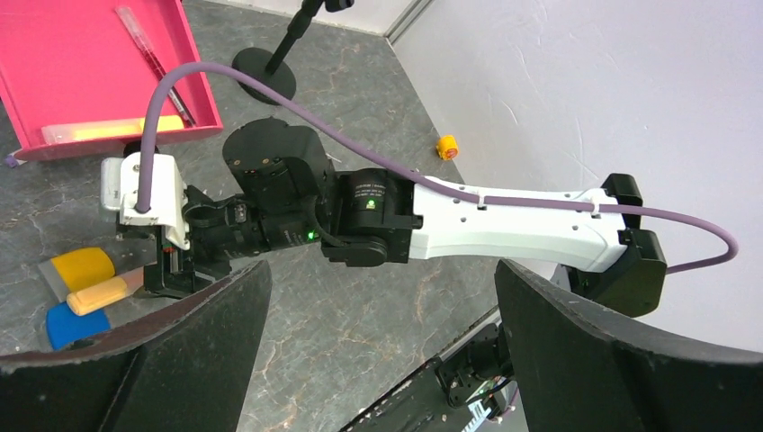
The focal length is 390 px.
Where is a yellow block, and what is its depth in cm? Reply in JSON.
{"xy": [83, 265], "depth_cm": 37.7}
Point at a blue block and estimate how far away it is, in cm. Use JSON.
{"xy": [70, 328], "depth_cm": 35.1}
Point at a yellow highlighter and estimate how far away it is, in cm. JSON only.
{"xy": [91, 299], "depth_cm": 35.7}
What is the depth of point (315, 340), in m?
0.52
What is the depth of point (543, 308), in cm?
10.2
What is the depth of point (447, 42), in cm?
93.9
